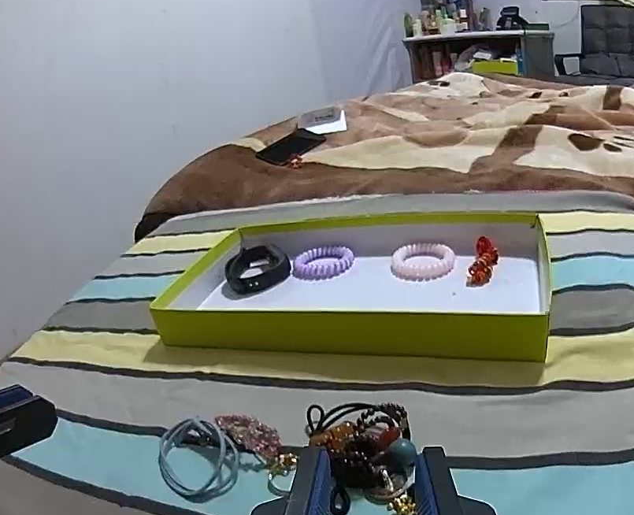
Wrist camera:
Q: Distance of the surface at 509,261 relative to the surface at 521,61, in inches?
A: Approximately 91.3 in.
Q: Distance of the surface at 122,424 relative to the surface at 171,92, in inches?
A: Approximately 65.7 in.
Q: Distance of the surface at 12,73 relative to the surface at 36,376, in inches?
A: Approximately 54.9 in.
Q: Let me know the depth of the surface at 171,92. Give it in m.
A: It's 1.718 m away.
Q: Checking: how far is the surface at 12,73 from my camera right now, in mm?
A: It's roughly 1282 mm from the lens.
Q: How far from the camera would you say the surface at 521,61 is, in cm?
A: 223.2 cm from the camera.
